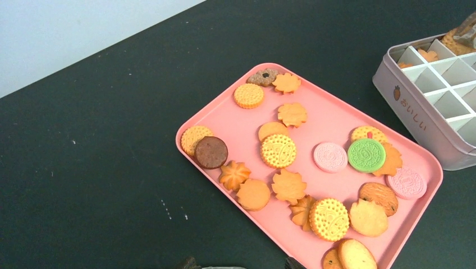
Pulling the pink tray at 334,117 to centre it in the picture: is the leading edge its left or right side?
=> Left
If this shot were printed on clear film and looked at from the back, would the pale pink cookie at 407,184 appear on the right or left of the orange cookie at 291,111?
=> Left
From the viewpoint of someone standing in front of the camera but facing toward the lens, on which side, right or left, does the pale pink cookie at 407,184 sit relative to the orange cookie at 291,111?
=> Left
